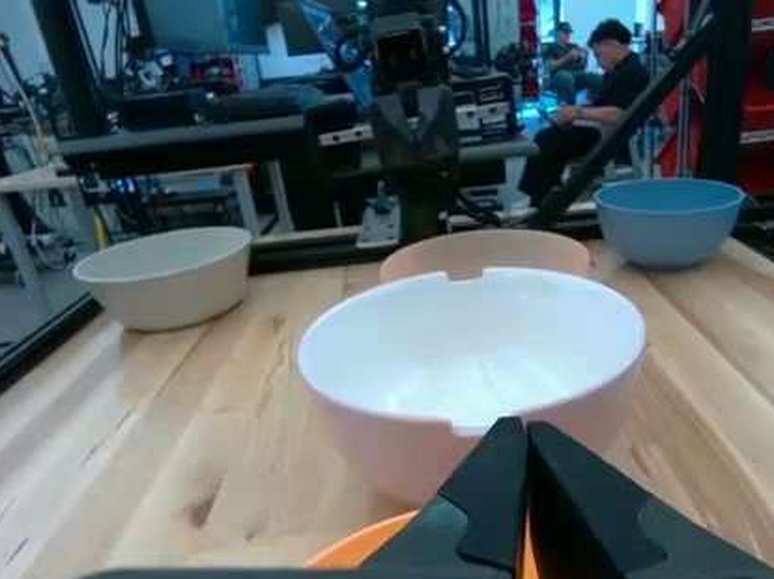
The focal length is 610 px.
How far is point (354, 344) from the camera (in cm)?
36.2
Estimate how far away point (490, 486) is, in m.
0.08
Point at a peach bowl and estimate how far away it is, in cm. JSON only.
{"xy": [464, 253], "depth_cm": 59.0}
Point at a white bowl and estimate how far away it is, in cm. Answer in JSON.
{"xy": [165, 279], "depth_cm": 55.7}
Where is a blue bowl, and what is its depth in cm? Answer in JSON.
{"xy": [668, 217], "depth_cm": 58.2}
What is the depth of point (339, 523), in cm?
33.1
